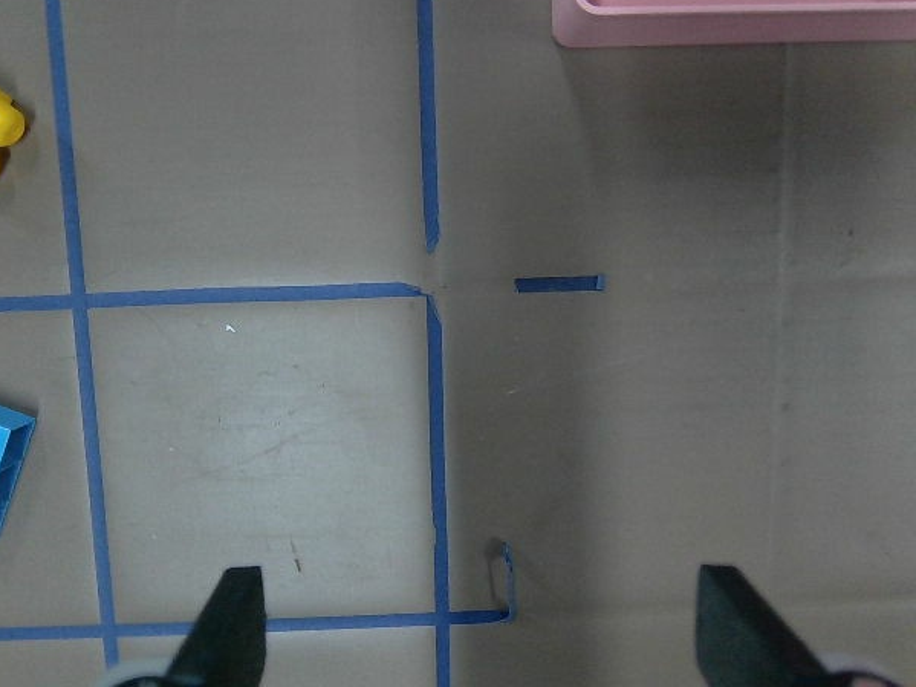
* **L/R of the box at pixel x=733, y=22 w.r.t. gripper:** Right.
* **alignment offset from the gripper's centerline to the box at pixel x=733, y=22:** 15 centimetres right / 20 centimetres up.
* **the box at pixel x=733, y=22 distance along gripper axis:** 25 centimetres.
